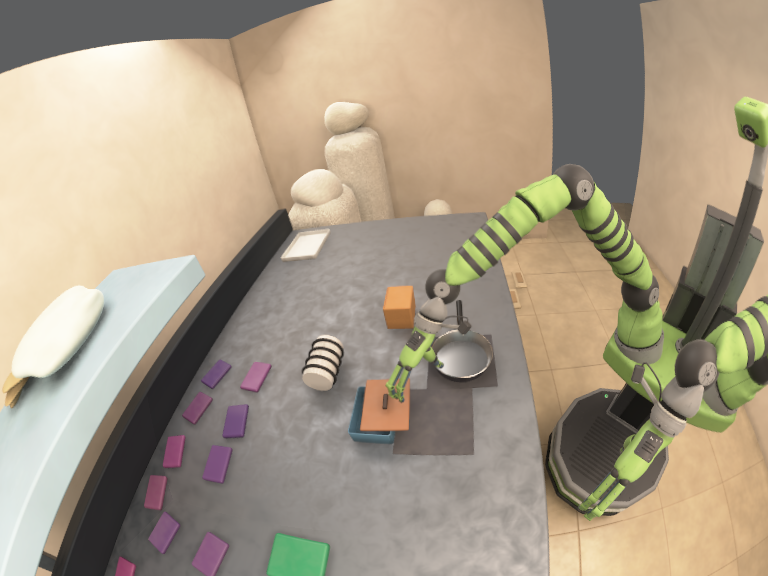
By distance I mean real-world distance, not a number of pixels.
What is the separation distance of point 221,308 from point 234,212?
1.36 metres

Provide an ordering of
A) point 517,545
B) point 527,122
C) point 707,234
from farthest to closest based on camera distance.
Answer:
point 527,122
point 707,234
point 517,545

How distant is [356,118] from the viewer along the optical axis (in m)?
2.21

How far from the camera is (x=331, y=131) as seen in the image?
7.470ft

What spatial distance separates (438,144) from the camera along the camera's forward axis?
8.126 ft

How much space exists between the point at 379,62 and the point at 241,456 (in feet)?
8.91

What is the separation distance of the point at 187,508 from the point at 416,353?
86.3 centimetres

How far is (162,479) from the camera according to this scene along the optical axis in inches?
28.26

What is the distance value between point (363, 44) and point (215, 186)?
1654 millimetres

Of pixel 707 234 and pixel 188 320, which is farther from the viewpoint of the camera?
pixel 188 320

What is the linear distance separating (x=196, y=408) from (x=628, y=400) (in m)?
1.77

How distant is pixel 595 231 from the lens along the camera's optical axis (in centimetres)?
58.2

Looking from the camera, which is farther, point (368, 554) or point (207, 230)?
point (207, 230)

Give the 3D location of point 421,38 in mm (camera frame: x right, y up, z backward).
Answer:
(297, 1977, -1913)

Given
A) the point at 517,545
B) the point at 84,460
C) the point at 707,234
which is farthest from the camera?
the point at 84,460

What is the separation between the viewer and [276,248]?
6.044 feet

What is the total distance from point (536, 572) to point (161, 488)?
1105mm

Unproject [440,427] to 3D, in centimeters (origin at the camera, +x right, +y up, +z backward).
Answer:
(15.8, -39.1, -80.6)

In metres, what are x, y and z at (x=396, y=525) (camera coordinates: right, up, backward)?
(0.030, -0.577, -0.607)

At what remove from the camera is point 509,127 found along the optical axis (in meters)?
2.27

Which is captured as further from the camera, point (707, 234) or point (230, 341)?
point (230, 341)

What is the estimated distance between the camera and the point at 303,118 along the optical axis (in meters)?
2.46

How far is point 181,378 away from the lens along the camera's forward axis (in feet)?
3.39
